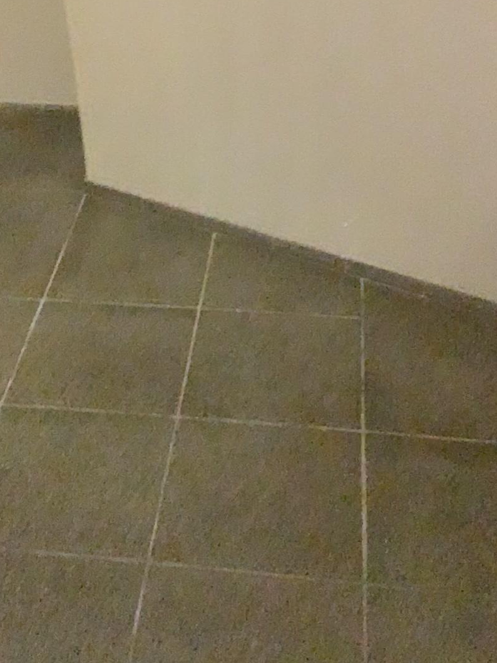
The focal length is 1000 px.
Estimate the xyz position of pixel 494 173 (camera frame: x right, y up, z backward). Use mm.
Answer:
(782, 504, -3221)

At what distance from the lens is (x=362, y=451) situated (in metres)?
3.07

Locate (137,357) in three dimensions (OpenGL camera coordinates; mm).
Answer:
(-376, -86, -3379)

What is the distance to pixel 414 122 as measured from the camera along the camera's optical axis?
324 cm

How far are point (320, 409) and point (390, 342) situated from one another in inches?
15.5

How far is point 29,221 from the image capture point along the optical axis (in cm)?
399

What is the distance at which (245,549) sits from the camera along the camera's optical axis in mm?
2790

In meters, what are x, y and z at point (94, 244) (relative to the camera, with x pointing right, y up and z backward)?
(-0.60, 0.34, -3.85)

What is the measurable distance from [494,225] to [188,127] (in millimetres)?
1169

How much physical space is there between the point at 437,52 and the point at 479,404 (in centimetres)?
110

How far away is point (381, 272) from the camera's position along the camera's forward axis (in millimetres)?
3657

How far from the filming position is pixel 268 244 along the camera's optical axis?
3.82m

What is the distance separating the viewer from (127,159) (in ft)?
12.9

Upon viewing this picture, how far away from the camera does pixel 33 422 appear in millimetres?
3149

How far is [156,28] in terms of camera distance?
3.50 m
